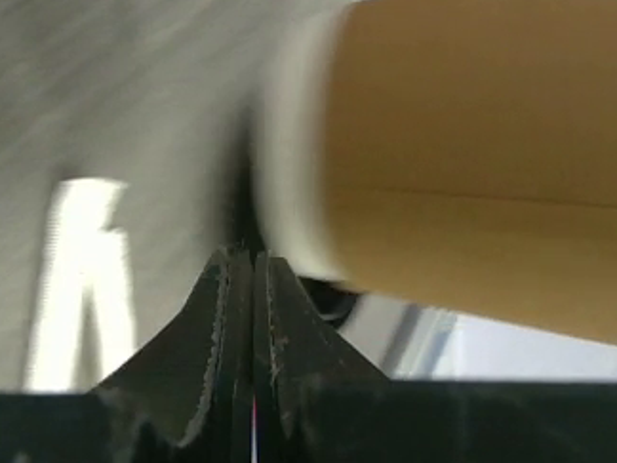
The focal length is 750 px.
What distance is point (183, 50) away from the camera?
0.729ft

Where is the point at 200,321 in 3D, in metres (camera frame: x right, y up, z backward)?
(-0.015, -0.012, -0.106)

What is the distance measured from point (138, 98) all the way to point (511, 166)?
117mm

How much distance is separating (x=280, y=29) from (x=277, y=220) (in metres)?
0.141

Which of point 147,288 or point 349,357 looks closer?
point 349,357

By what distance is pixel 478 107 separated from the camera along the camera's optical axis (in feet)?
0.422

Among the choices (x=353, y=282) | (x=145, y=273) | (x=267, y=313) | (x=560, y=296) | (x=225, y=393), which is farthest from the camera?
(x=145, y=273)

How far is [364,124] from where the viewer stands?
0.456ft

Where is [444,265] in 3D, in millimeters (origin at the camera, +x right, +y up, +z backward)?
(25, -6, -143)

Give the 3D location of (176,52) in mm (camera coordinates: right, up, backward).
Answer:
(-40, 54, -219)

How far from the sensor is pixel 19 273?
0.179m

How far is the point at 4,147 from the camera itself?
6.54 inches

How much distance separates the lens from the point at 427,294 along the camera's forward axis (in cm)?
15.3

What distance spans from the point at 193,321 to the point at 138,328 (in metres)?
0.130

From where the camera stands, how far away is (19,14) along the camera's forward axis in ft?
0.529

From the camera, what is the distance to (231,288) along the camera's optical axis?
0.398 ft

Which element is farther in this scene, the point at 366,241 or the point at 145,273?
the point at 145,273

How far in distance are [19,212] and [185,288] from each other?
0.277ft

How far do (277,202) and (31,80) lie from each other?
67 mm

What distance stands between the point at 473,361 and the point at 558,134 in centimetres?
60.3

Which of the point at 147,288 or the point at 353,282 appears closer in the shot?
the point at 353,282

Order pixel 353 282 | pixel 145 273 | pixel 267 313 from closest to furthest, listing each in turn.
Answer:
pixel 267 313
pixel 353 282
pixel 145 273

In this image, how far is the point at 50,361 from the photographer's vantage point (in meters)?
0.193
